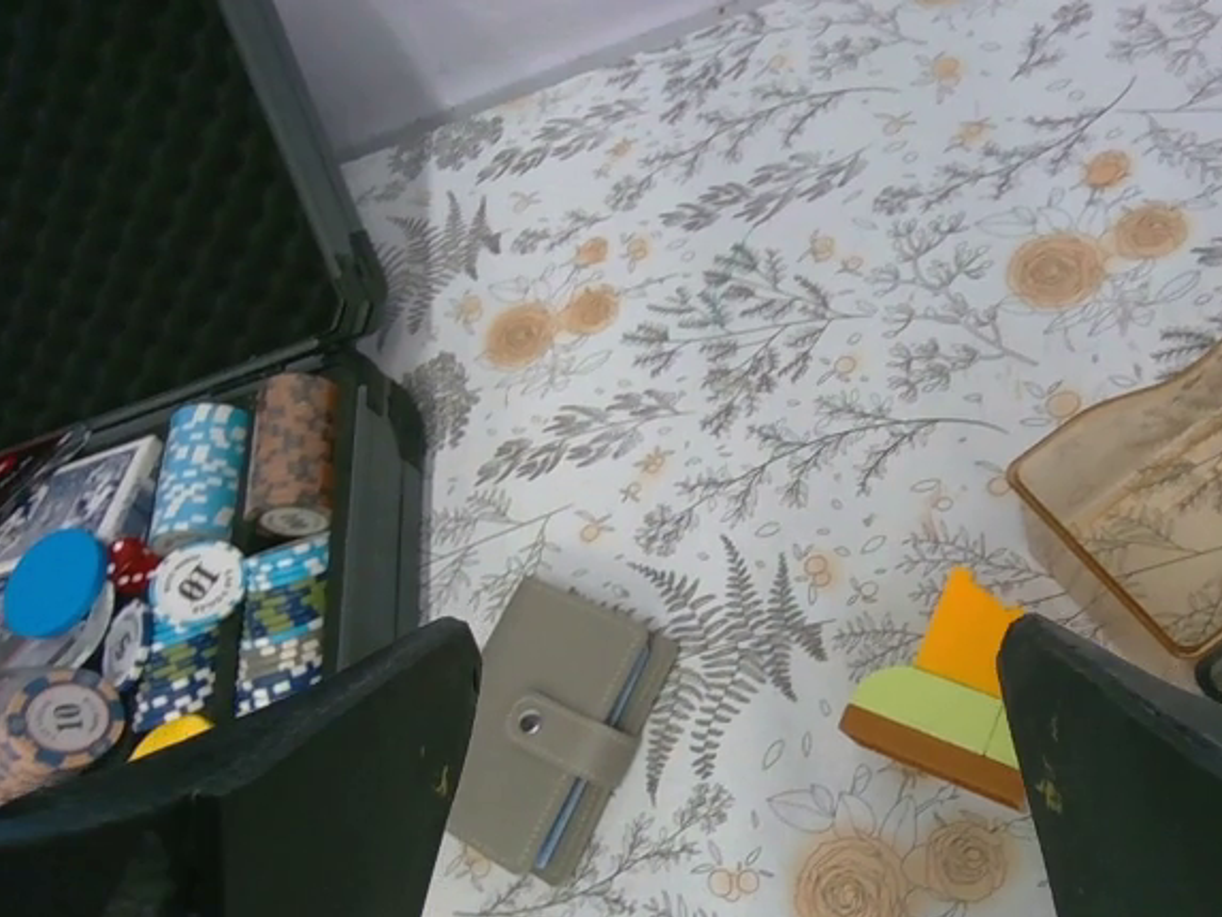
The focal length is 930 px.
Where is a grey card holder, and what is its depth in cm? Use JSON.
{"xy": [579, 662], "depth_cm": 36.7}
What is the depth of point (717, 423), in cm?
41.3
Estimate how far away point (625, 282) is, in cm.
46.4
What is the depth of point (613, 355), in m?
0.448
